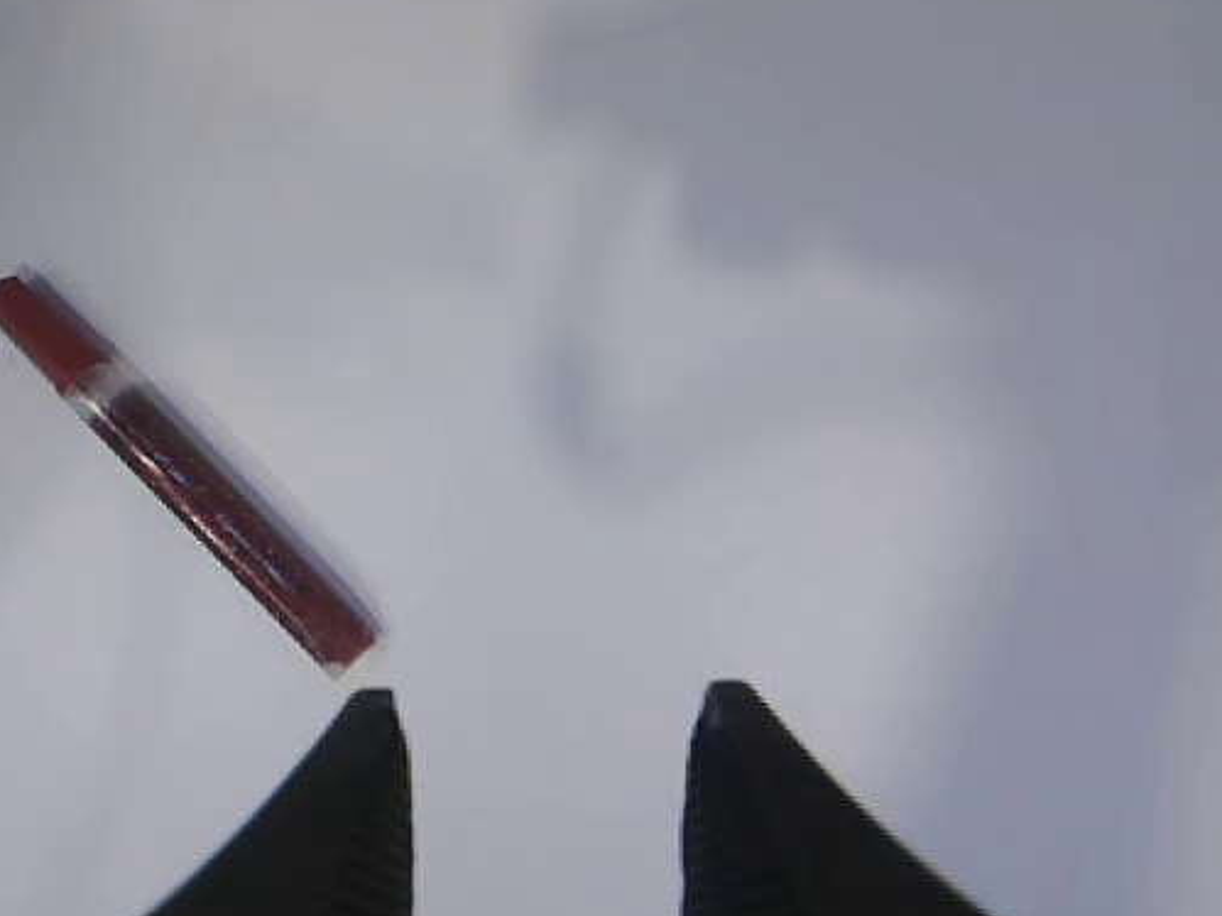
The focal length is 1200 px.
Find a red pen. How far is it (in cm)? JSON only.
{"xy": [96, 380], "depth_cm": 30.0}
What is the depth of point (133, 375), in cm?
30.6
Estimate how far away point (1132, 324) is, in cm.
24.1
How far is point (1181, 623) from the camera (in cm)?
24.9
